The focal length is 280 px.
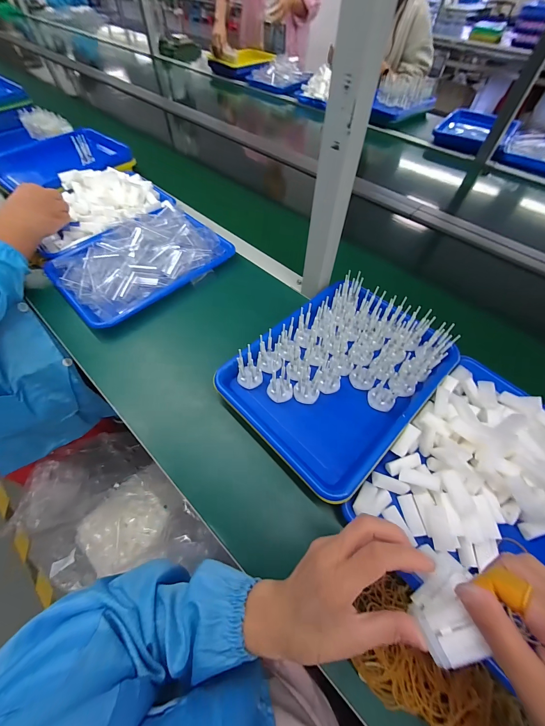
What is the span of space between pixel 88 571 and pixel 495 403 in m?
1.06

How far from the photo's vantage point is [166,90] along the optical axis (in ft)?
6.46

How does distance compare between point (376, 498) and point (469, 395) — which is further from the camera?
point (469, 395)

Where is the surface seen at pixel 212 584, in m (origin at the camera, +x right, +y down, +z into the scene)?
(-0.057, 0.213, 0.265)

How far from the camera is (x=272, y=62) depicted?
1.46 m

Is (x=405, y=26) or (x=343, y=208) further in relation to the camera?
(x=405, y=26)

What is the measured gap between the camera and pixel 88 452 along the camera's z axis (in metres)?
0.98

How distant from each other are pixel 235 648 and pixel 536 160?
5.430ft

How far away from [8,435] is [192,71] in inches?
97.19

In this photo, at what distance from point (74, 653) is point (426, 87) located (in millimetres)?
2054

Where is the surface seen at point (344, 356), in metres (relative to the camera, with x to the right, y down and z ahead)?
(0.117, -0.011, 0.449)

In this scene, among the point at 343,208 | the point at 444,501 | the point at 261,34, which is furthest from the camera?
the point at 261,34

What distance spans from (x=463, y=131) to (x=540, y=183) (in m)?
0.39

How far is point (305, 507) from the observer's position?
0.38 metres

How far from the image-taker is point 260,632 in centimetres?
23.5

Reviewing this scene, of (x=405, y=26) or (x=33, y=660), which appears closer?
(x=33, y=660)

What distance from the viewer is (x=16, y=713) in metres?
0.17

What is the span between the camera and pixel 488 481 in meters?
0.35

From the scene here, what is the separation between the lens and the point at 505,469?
0.34m

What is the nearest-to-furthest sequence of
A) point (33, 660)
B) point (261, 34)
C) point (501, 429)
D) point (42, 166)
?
point (33, 660) → point (501, 429) → point (42, 166) → point (261, 34)

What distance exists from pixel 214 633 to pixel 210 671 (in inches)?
1.06

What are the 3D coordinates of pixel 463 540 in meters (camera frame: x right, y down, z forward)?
(0.222, 0.207, 0.321)

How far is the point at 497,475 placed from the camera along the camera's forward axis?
339mm
